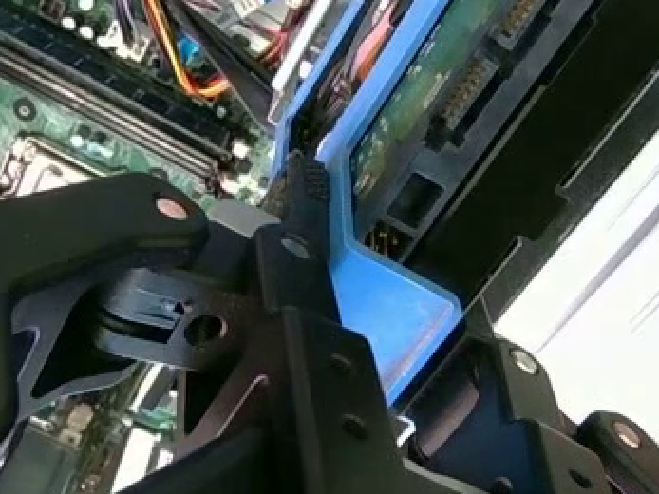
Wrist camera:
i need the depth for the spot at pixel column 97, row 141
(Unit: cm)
~39 centimeters

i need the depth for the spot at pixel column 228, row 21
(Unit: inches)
~13 inches

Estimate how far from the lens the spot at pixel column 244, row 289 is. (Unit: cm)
~11 centimeters

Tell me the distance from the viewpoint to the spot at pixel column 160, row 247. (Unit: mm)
~101 millimeters

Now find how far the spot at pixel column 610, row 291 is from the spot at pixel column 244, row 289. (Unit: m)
~0.39 meters

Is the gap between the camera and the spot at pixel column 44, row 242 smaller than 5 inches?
yep

